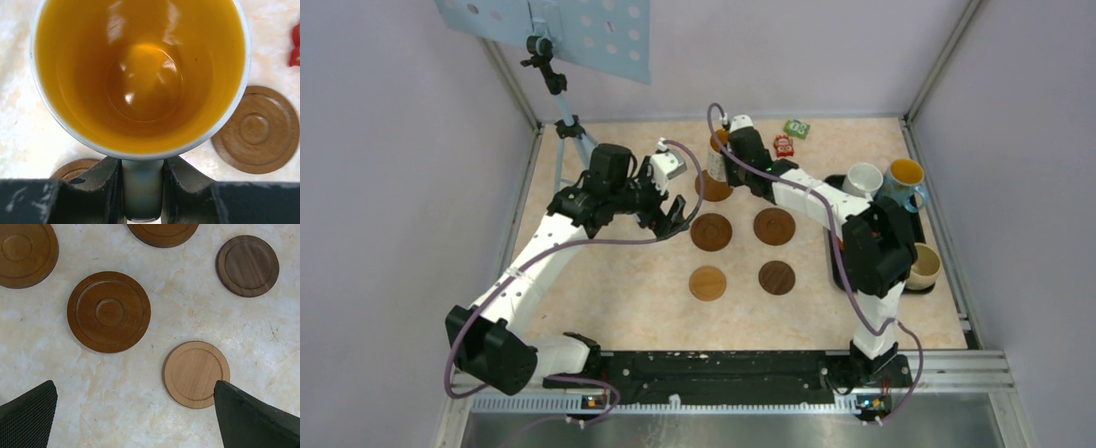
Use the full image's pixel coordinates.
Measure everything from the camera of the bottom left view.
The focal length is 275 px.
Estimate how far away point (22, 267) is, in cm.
35.9
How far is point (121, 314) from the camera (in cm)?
36.4
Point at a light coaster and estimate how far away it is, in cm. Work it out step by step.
Location: (196, 375)
Opposite edges: (176, 402), (213, 345)
Apparent size = sqrt((213 - 176)^2 + (402 - 345)^2) = 68 px
Real size ≈ 9.1 cm
Depth = focal length * real size / apparent size = 275 * 9.1 / 68 = 36.8 cm
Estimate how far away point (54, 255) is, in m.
0.36
